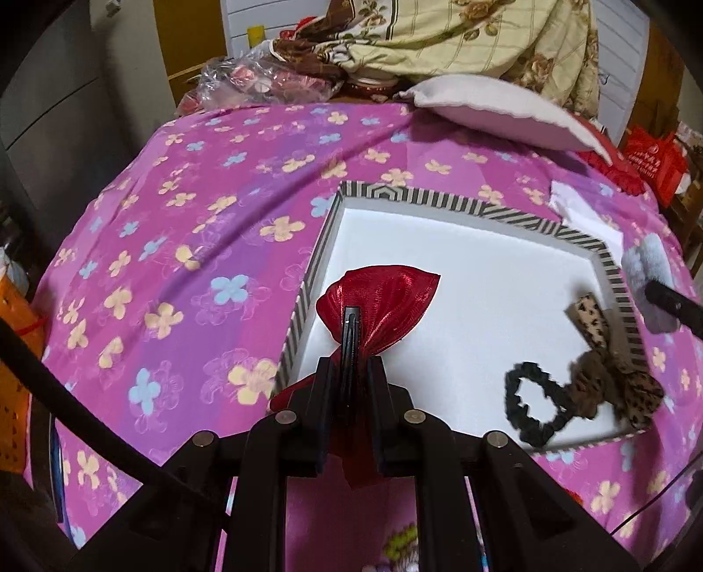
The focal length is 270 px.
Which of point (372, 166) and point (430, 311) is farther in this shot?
point (372, 166)

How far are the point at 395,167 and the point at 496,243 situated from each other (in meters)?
0.170

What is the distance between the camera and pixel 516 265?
239mm

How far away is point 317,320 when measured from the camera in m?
0.209

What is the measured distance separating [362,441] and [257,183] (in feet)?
1.062

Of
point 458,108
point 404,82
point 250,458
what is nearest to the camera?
point 250,458

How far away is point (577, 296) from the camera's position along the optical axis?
8.60 inches

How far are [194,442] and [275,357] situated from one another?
0.136 m

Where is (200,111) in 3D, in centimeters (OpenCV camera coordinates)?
(-41.2, -50.0, 52.3)

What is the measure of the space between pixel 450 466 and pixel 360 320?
84 millimetres

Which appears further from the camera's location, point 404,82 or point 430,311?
point 404,82

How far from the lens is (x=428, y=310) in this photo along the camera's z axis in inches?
8.38

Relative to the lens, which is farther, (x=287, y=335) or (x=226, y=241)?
(x=226, y=241)

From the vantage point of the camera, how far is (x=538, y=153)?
1.270 feet

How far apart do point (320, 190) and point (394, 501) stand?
1.029 ft

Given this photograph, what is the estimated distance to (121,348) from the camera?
184 mm

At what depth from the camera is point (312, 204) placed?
0.288 metres

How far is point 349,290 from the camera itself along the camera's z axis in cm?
14.3

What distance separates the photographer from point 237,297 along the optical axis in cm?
22.3

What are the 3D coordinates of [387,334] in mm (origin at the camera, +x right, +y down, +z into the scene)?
(17, 19, 128)

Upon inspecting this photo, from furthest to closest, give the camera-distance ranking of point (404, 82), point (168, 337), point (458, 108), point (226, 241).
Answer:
point (404, 82) → point (458, 108) → point (226, 241) → point (168, 337)

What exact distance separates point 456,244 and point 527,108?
1.072ft

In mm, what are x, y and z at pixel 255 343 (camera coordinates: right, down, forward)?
(-76, 38, 201)
